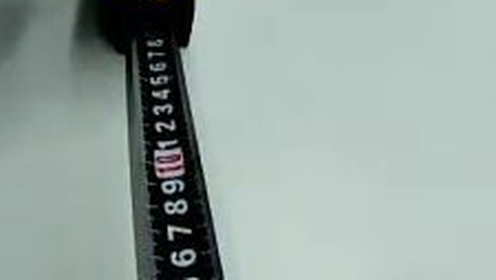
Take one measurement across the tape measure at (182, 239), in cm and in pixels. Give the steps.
Real span ≈ 2.3 cm
Edge pixels: (140, 249), (211, 234)
Span in the image = √((211 − 140)² + (249 − 234)²) = 73 px
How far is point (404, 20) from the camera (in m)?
0.27
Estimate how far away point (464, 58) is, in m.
0.24
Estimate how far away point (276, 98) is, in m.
0.21
